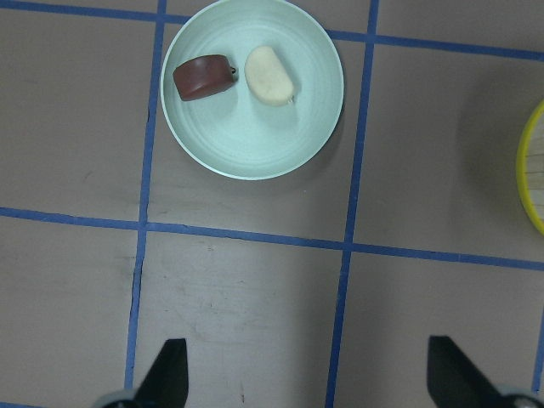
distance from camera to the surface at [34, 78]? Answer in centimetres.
Close to 45.6 centimetres.
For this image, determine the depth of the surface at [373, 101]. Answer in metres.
Somewhere near 0.451 metres.
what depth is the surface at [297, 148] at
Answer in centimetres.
It's roughly 44.6 centimetres from the lens.
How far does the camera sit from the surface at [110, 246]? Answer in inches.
About 18.3 inches.
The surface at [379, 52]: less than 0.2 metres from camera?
no
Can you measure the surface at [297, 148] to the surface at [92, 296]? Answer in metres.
I'd say 0.299 metres.
